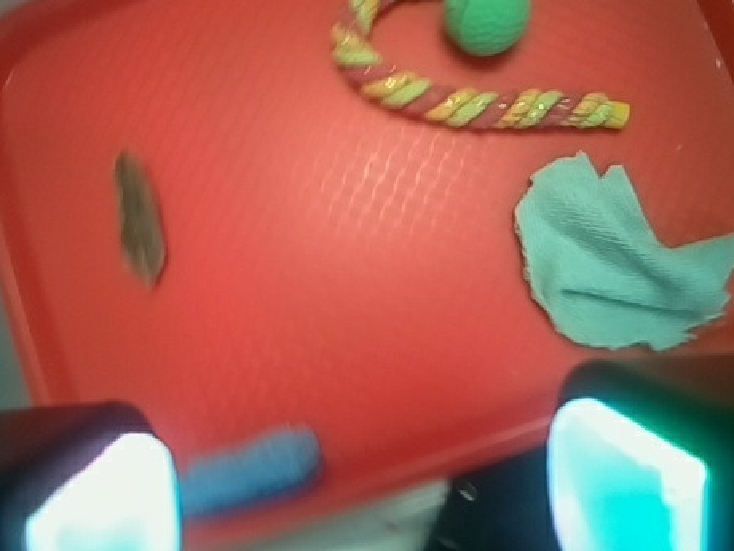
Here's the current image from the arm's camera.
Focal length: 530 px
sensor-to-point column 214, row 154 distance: 26.5 centimetres
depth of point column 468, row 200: 25.9 centimetres
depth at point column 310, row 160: 26.2 centimetres
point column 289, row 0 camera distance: 26.2 centimetres
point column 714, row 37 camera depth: 25.2 centimetres
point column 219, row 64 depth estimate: 26.4 centimetres
